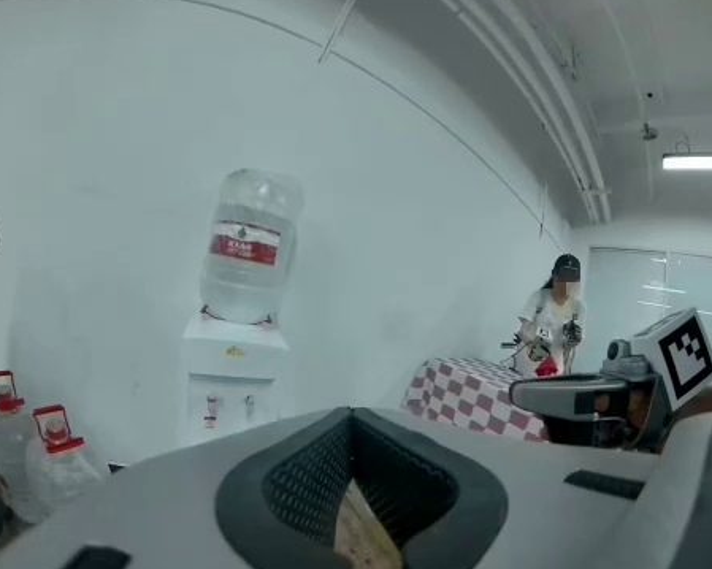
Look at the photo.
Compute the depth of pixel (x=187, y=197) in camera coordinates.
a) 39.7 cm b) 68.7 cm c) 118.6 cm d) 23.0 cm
b
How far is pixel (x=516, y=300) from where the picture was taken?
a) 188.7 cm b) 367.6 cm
a
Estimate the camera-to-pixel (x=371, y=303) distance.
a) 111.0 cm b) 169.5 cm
a
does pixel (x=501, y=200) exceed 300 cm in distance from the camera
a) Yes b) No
b
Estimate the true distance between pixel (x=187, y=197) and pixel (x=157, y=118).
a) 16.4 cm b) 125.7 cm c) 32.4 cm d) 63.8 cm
c
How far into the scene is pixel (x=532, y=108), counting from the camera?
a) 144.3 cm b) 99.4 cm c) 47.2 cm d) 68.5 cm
a
